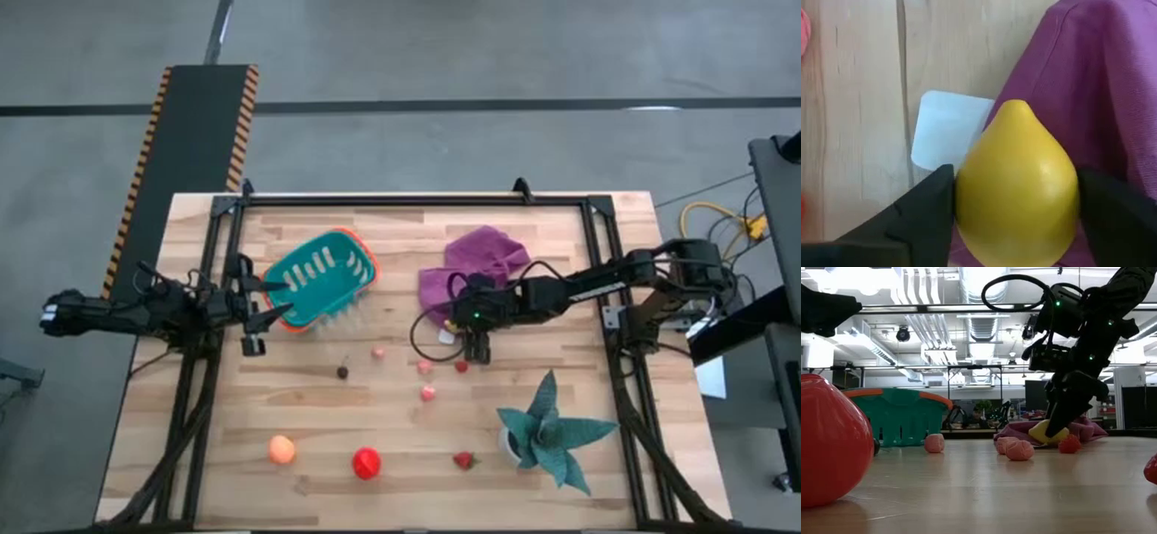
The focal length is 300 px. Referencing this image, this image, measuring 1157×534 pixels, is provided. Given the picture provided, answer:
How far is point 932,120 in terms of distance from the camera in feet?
0.425

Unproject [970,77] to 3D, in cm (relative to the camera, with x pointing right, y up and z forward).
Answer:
(-0.4, 2.5, 13.5)

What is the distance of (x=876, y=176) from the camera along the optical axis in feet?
0.414

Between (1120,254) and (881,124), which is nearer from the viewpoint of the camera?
(1120,254)

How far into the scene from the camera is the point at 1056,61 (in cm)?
11.5

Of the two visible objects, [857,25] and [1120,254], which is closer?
[1120,254]

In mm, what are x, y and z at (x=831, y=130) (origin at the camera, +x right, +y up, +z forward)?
(-61, 1, 128)

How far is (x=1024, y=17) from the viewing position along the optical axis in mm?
141

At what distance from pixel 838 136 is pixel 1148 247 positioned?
117mm

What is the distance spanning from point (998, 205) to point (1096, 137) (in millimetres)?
51

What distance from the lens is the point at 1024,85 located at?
0.119 m

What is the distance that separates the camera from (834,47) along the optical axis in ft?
0.437

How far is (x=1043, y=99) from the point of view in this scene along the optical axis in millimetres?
117

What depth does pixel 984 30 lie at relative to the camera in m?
0.139

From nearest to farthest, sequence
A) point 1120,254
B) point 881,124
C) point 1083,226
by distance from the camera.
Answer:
point 1120,254
point 1083,226
point 881,124

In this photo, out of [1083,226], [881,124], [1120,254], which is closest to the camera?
[1120,254]

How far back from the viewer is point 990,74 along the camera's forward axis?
0.136m

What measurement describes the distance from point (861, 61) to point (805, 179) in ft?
0.175

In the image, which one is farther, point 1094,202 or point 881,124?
point 881,124

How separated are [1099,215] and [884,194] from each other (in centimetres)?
8.3

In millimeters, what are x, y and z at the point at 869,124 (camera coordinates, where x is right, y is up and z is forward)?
(-45, 4, 129)
